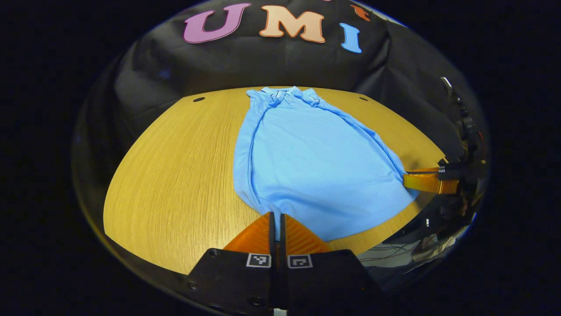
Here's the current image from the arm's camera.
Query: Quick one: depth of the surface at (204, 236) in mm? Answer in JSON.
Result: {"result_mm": 115}
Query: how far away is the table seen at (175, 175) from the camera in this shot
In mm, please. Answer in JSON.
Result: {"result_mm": 173}
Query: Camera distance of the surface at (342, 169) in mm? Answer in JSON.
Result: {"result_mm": 201}
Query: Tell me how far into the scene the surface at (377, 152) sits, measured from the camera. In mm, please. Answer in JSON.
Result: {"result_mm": 235}
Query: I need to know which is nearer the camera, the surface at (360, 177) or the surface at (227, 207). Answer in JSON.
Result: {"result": "surface at (227, 207)"}
